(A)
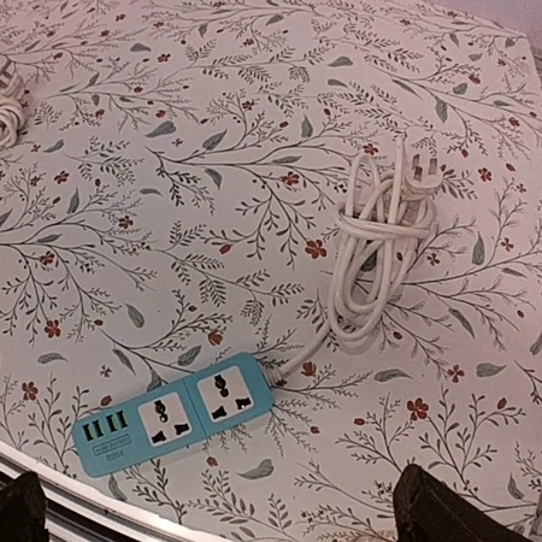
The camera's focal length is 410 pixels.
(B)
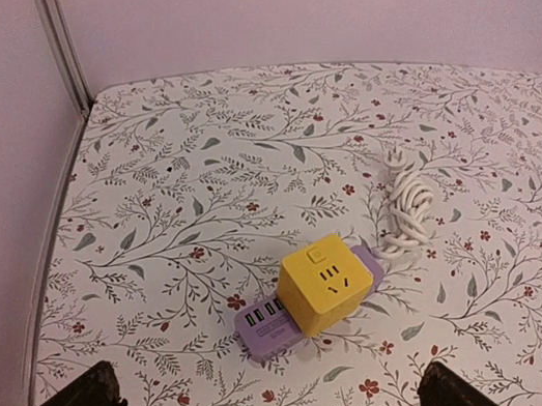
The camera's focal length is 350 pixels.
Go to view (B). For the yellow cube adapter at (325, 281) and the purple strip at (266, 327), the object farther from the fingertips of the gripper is the purple strip.
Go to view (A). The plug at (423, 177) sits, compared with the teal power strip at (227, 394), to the right in the photo.
